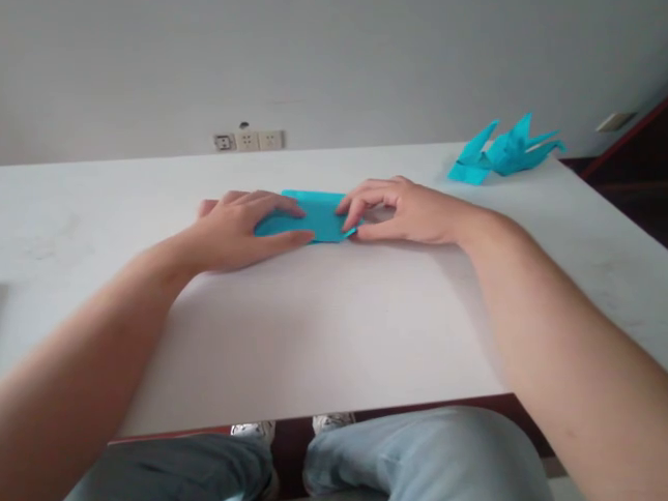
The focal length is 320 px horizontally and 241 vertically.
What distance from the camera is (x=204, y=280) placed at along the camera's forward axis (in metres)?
0.295

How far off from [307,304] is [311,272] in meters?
0.046

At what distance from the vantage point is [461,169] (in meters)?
0.455

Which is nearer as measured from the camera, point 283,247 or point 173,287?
point 173,287

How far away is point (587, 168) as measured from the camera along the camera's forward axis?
157.9 centimetres

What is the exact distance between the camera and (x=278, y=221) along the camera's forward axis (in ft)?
1.204

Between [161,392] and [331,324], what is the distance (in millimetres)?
154

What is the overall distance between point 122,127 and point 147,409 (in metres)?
1.286

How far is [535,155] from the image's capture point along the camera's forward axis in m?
0.482

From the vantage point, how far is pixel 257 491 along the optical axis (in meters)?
0.547

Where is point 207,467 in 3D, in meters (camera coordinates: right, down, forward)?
(-0.207, 0.472, 0.450)

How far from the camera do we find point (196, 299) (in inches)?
10.93

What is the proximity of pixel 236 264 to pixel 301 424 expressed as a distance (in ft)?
2.516

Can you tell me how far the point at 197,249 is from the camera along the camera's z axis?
257 millimetres

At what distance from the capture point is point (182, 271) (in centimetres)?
24.9

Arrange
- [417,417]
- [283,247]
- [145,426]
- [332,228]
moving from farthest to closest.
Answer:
[417,417] > [332,228] > [283,247] > [145,426]

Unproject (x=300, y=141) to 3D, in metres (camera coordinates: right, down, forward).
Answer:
(-0.130, -0.514, 1.235)

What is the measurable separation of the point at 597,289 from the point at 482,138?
261mm

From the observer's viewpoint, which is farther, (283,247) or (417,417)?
(417,417)

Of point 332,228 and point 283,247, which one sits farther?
point 332,228

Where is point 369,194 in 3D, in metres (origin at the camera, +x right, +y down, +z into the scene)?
(0.033, -0.073, 0.344)

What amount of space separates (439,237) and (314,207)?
15.2 cm

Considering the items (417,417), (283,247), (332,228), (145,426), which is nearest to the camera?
(145,426)
